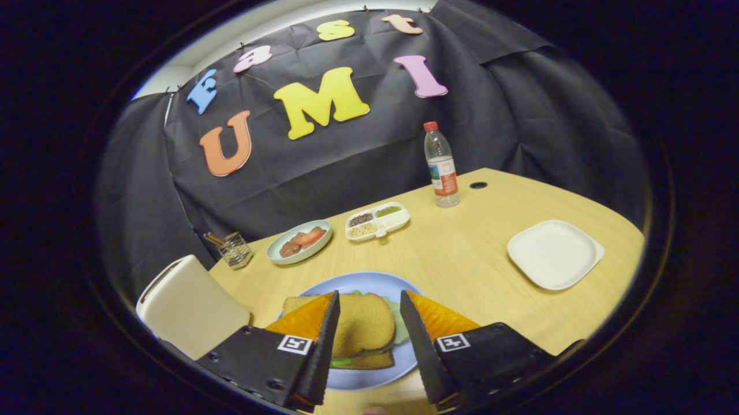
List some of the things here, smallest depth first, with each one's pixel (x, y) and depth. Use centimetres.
1. clear plastic bottle: [439, 157], 38.3 cm
2. white divided tray: [395, 221], 43.1 cm
3. light green bowl: [272, 253], 44.8 cm
4. yellow letter: [336, 87], 60.7 cm

